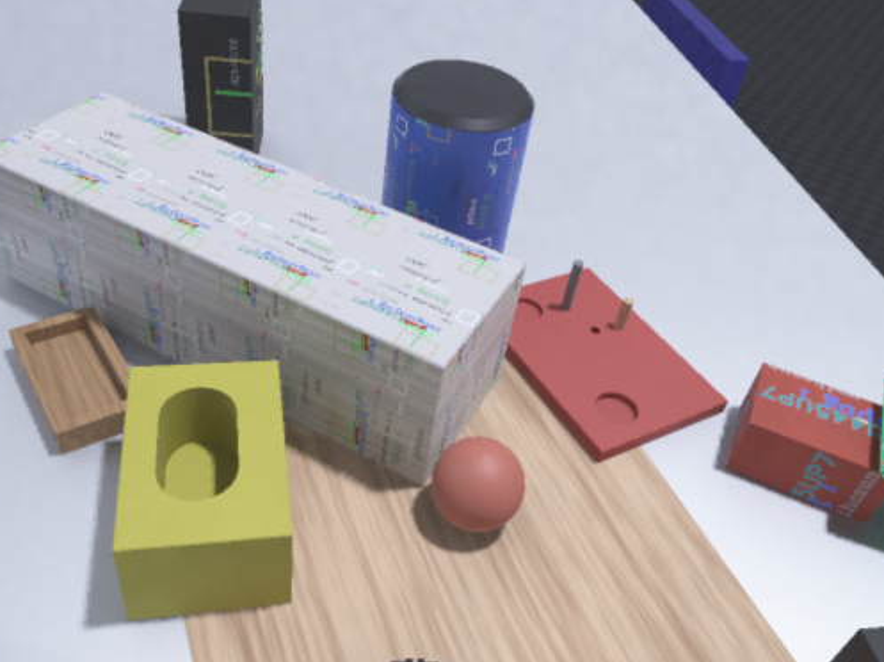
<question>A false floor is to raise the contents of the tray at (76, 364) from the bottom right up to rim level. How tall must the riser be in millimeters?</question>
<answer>8</answer>
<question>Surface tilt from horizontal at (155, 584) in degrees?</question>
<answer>90</answer>
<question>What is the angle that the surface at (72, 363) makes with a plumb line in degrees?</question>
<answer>90</answer>
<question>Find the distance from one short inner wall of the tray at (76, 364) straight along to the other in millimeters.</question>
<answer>63</answer>
